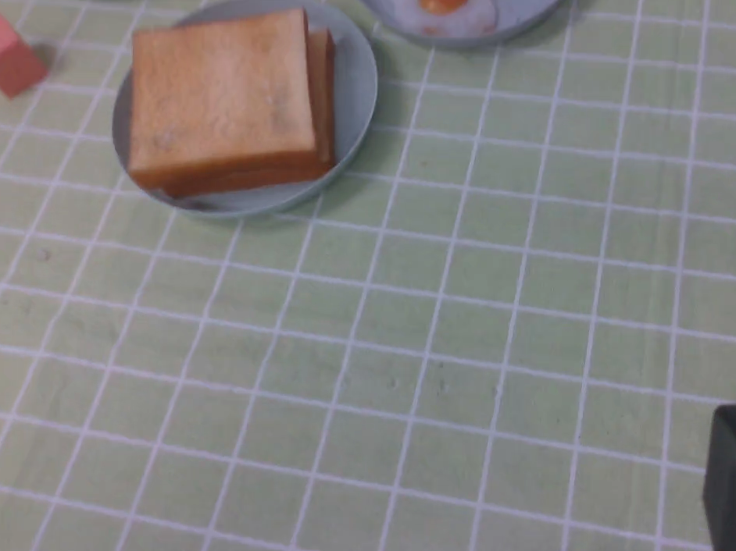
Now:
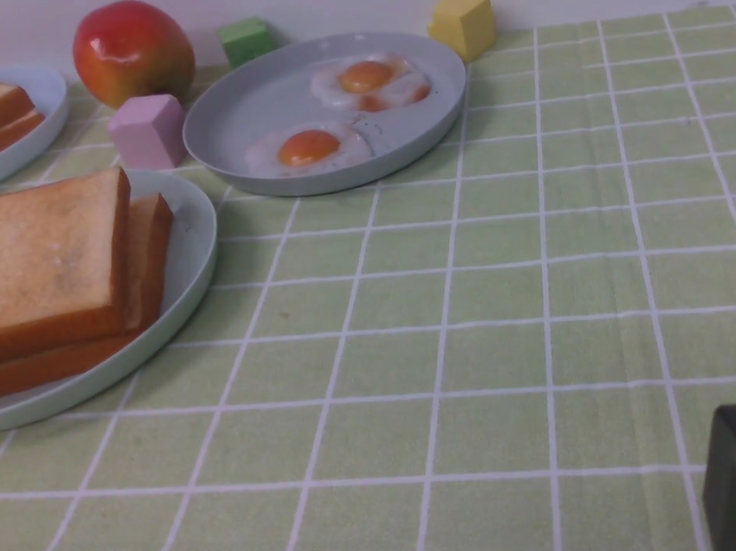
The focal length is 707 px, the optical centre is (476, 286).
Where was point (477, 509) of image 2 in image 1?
[543, 332]
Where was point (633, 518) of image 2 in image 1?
[635, 355]
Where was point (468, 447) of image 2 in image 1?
[543, 291]
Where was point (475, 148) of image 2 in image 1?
[582, 23]
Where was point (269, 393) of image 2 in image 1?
[414, 225]
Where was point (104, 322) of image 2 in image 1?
[308, 158]
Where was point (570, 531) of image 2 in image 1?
[596, 356]
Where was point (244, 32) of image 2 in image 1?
out of view
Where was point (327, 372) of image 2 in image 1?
[454, 217]
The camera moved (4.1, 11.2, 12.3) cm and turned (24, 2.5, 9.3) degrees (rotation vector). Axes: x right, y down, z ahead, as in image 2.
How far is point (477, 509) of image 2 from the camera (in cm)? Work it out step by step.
In image 1: (543, 332)
Lens distortion: small
With the camera's turn undone = (543, 332) rotated by (-24, -2.5, -9.3) degrees = (552, 644)
Parallax in y = 644 - 509 = 135 px
Pixels from centre = 644 - 286 = 358 px
Depth = (focal length × move down - pixels from centre × move ahead) / parallax = (707 × 11.2 - 358 × 12.3) / 135 = (7918.4 - 4403.4) / 135 = 3515 / 135 = 26.0 cm
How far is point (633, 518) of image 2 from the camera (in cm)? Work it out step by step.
In image 1: (635, 355)
Lens distortion: small
With the camera's turn undone = (635, 355) rotated by (-24, -2.5, -9.3) degrees = (658, 653)
Parallax in y = 653 - 518 = 135 px
Pixels from centre = 653 - 286 = 367 px
Depth = (focal length × move down - pixels from centre × move ahead) / parallax = (707 × 11.2 - 367 × 12.3) / 135 = (7918.4 - 4514.1) / 135 = 3404.3 / 135 = 25.2 cm
